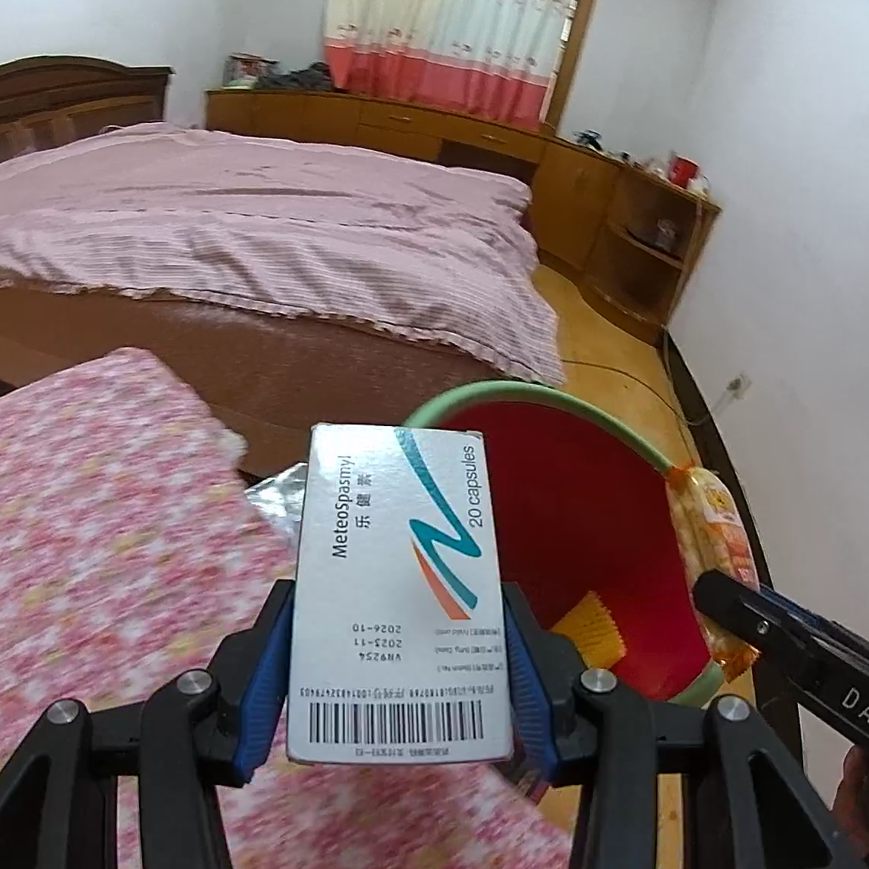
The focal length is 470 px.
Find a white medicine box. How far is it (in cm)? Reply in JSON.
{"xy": [398, 601], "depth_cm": 10.3}
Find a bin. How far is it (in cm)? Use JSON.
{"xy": [478, 392], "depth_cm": 30.5}
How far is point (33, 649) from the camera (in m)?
0.157
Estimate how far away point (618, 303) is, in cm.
208.3
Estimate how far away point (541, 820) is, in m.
0.153
